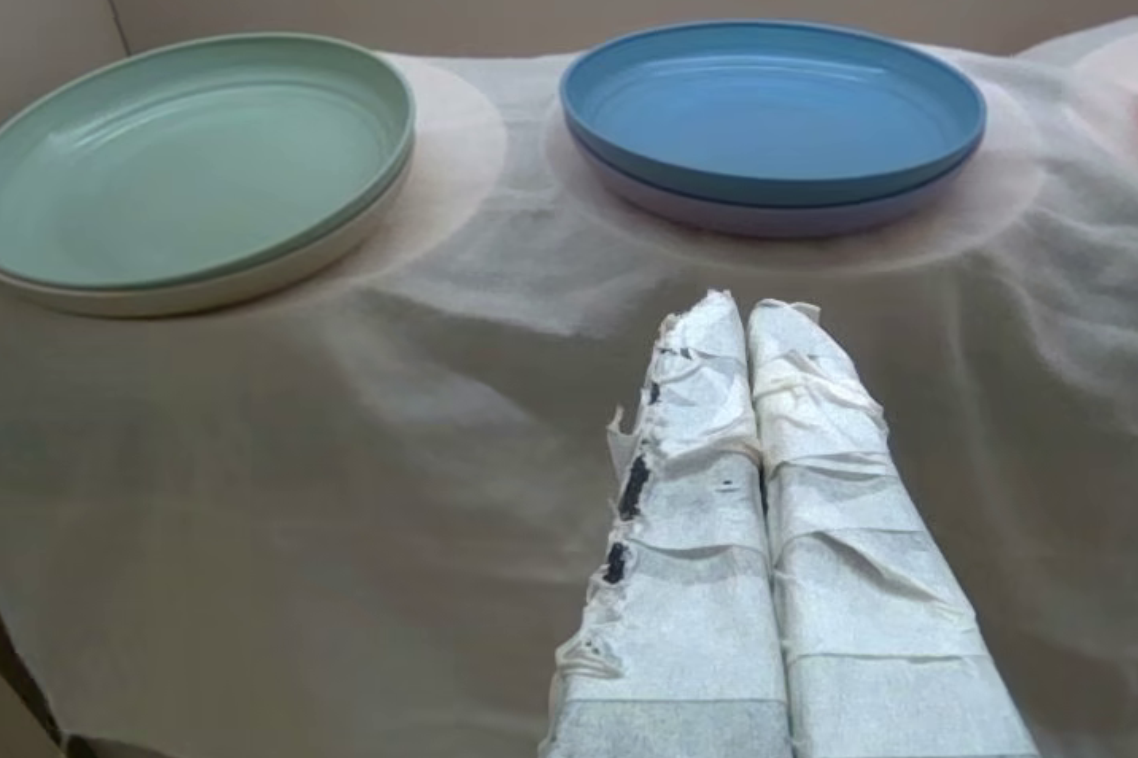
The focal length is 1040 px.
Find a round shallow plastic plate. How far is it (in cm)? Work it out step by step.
Position in the image: (765, 113)
Opposite edges: (566, 113), (984, 113)
Apparent size = 984 - 566 = 418 px
True size ≈ 19.4 cm
Distance = focal length · true size / apparent size = 1040 · 19.4 / 418 = 48.3 cm
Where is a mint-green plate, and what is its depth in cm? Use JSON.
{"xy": [186, 166], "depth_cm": 47.2}
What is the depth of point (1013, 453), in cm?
44.5
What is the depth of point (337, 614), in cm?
43.8
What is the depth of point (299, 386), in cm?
40.2
